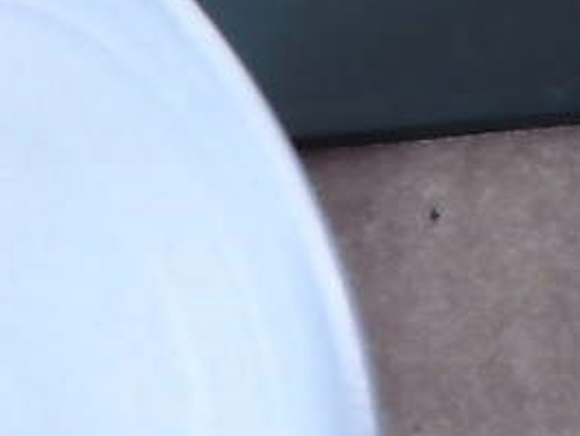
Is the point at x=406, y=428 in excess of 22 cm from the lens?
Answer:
yes
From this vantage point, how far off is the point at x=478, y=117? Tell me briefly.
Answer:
Estimated at 31.7 cm.
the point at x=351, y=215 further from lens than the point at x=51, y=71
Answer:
yes
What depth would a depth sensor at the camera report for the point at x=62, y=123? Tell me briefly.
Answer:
The point at x=62, y=123 sits about 17.3 cm away.
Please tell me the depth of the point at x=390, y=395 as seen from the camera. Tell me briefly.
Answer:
It's about 31.3 cm away.
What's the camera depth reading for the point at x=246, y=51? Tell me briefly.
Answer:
Close to 37.8 cm.
